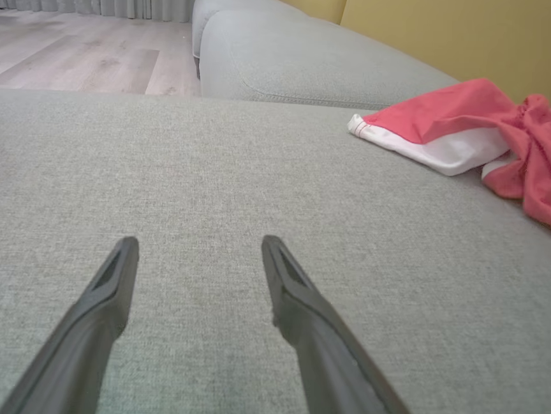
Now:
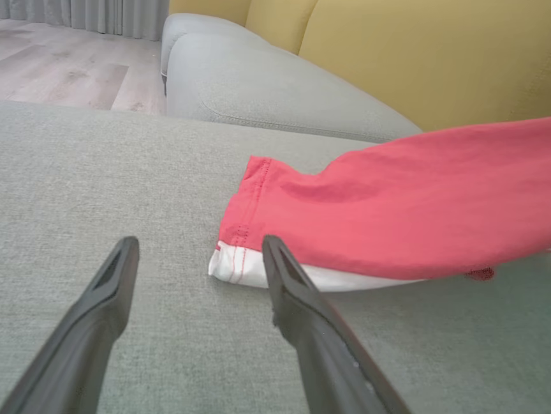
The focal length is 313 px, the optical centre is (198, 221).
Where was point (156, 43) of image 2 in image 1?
[186, 25]
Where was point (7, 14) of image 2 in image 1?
[39, 6]
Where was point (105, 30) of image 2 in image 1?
[134, 16]
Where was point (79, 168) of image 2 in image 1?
[127, 158]
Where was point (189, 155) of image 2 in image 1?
[243, 139]
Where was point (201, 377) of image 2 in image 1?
[291, 407]
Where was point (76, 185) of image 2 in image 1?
[126, 177]
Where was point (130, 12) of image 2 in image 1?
out of view
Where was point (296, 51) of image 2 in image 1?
[338, 20]
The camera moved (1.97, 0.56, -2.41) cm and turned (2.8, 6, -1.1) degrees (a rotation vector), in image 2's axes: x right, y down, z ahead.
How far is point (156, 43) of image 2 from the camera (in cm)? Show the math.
In image 1: (186, 25)
Lens distortion: small
Corrected for the turn = (186, 25) rotated by (-2.8, -6, 1.1) degrees = (157, 44)
Shift in x = 157 - 156 = 1 px, too small to triangulate
Depth ≈ 308.5 cm
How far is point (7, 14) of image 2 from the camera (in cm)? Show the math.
In image 1: (39, 6)
Lens distortion: too large to triangulate
Depth ≈ 301.3 cm
